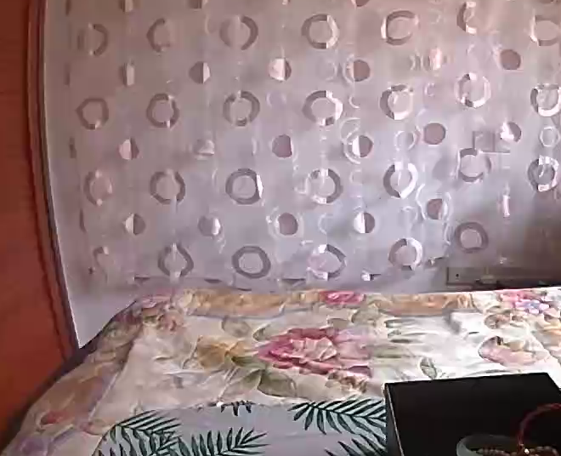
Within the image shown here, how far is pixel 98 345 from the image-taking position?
4.304 ft

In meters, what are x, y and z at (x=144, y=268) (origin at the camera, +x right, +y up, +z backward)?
(-0.604, -0.153, -2.280)

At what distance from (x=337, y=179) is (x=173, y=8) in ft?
3.385

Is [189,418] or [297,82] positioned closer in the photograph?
[189,418]

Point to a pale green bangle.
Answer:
(487,451)

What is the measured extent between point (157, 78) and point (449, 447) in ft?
6.739

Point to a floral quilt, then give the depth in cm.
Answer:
(334, 336), 129.7 cm

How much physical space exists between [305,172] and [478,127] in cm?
74.3

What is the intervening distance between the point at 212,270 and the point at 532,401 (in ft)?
6.516

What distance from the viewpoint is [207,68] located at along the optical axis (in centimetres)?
210.7

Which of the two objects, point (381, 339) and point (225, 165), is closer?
point (381, 339)

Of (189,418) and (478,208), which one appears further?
(478,208)

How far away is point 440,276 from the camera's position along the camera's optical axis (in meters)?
2.209

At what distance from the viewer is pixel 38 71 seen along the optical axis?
3.977ft

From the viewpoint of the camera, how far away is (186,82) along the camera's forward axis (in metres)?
2.121

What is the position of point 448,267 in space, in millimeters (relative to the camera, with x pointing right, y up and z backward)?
(728, -162, -2199)

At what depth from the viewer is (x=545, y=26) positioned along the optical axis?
195.0cm

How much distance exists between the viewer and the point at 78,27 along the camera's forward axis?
2.084m

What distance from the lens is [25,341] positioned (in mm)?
1120

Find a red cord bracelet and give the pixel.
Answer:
(551, 421)
